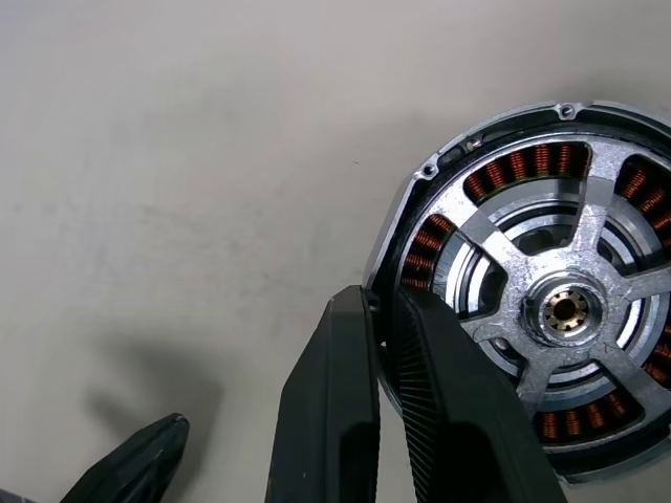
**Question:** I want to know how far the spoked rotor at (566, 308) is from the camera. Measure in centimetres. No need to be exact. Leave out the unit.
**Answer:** 9

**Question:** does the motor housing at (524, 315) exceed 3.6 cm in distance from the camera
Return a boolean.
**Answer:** True

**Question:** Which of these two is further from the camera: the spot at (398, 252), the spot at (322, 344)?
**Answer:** spot at (398, 252)

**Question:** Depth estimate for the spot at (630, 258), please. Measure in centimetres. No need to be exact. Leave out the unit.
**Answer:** 9

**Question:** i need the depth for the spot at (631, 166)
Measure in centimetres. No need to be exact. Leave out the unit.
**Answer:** 9

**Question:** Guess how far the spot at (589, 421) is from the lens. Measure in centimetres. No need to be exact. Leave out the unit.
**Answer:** 9

